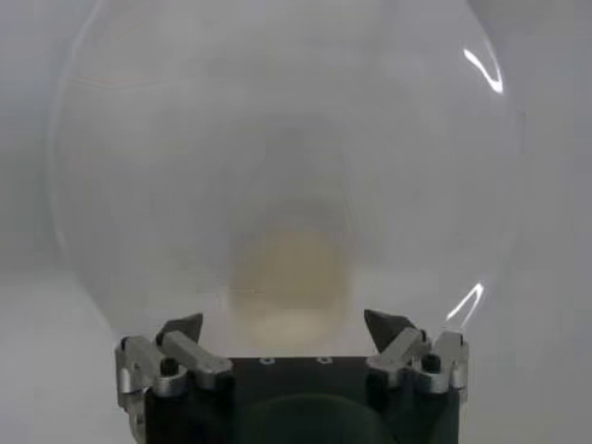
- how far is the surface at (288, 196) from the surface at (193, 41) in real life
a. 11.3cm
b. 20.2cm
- a
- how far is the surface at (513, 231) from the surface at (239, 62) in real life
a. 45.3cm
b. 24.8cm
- b
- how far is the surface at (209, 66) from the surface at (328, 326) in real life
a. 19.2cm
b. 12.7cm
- a
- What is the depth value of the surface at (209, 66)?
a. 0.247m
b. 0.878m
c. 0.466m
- a
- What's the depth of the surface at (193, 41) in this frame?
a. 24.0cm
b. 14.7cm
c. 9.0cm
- a
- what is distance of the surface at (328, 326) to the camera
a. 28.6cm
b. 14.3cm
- a
